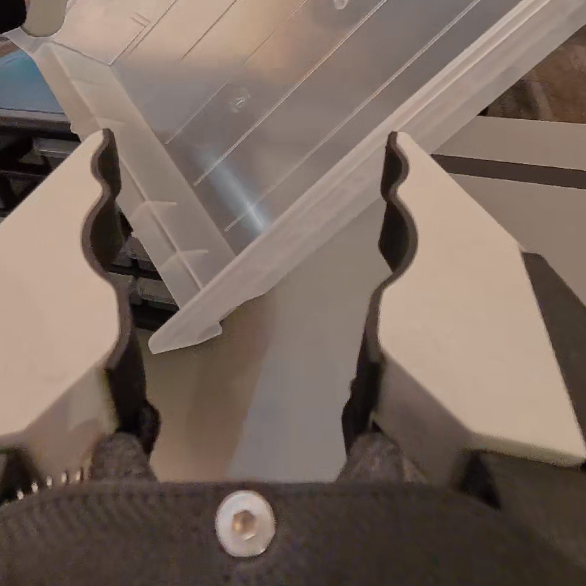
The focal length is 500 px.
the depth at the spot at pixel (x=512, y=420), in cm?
about 7.1cm
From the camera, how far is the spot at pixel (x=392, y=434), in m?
about 0.081m
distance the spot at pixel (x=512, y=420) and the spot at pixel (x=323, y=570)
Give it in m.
about 0.032m
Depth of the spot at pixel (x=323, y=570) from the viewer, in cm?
about 5.4cm
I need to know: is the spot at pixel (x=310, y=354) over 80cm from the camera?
nope
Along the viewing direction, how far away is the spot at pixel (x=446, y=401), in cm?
about 7.2cm
